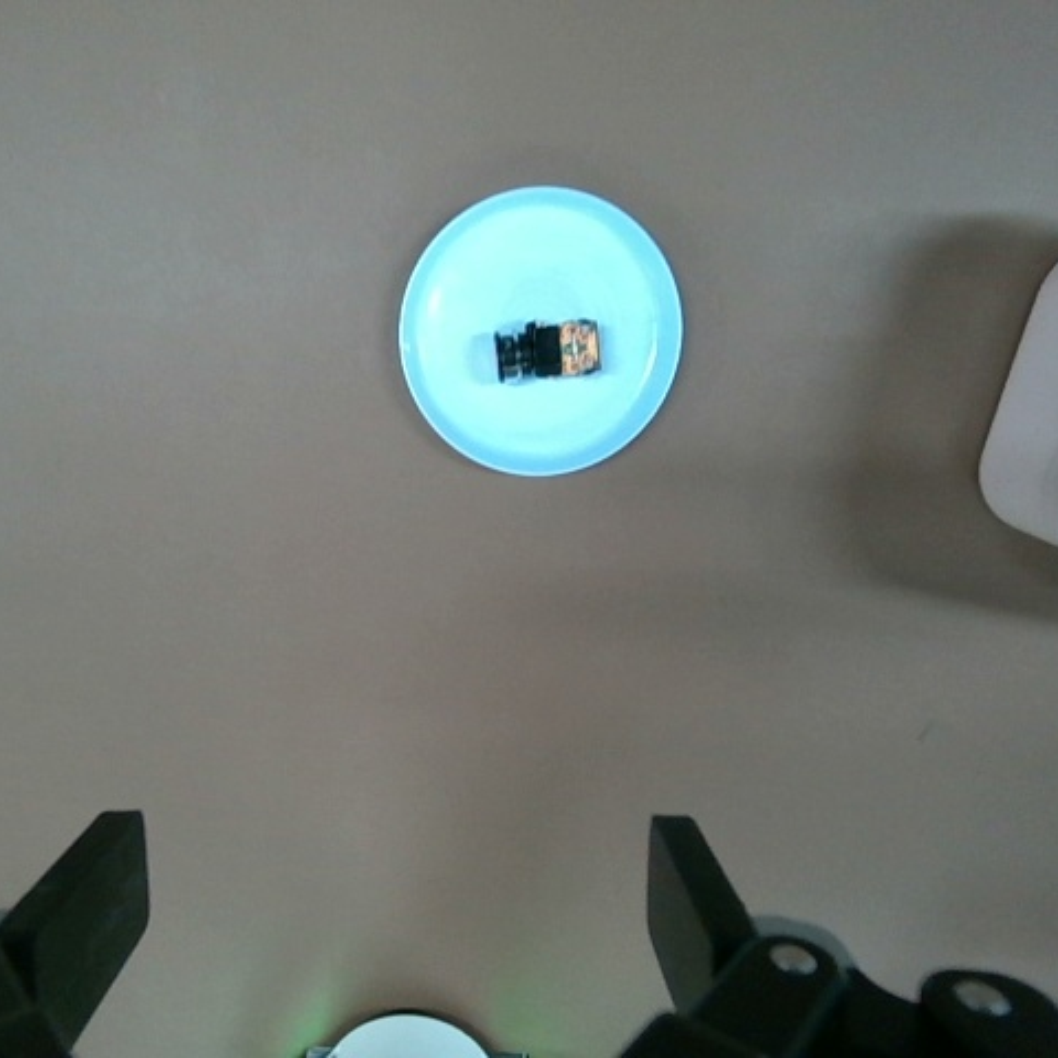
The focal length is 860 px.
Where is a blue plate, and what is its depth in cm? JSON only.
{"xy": [549, 254], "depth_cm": 56.2}
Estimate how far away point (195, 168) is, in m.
0.564
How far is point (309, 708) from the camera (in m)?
0.645
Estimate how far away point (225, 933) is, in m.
0.690
